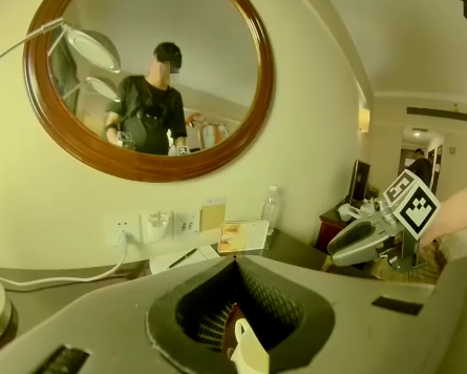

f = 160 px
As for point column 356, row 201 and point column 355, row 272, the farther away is point column 356, row 201.
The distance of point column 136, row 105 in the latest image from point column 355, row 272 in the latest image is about 83.8 centimeters.
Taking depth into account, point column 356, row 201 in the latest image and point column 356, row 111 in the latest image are 116.2 centimeters apart.
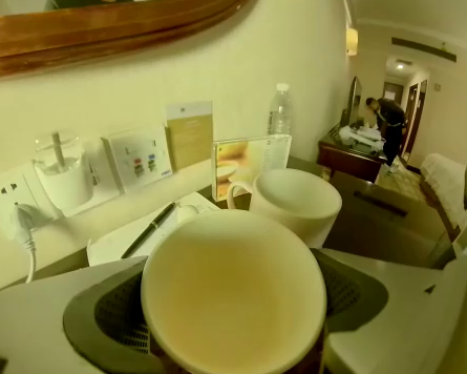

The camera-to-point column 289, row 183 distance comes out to 17.3 centimeters.
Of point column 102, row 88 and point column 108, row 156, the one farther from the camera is point column 108, row 156.
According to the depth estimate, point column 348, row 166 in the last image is 94.3 centimeters from the camera.
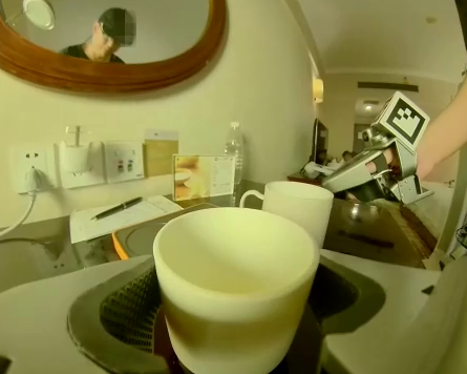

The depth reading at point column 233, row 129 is 52.7 centimeters.
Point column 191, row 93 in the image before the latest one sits 24.2 centimeters from the camera.
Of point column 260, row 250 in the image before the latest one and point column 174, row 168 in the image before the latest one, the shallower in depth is point column 260, row 250 in the image before the latest one.
